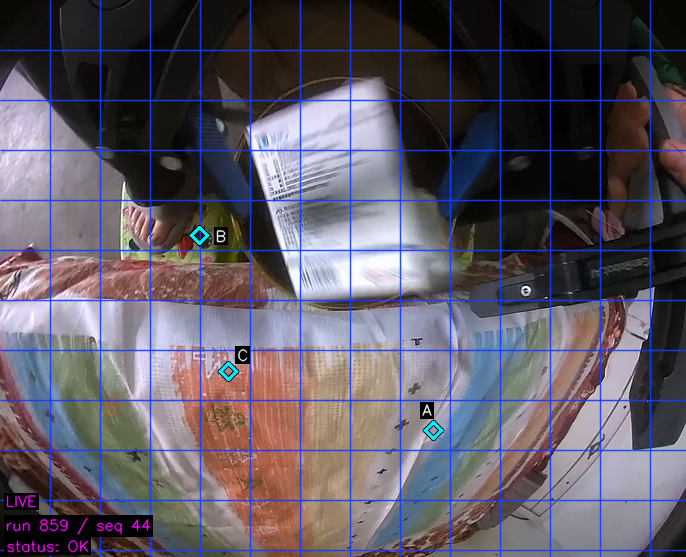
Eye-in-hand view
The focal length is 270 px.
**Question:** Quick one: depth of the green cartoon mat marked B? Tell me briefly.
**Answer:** 17 inches, roughly.

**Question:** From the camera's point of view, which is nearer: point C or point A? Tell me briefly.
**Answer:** Pretty sure it's point C.

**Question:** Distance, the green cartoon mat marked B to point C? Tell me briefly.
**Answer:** The distance is about 13 inches.

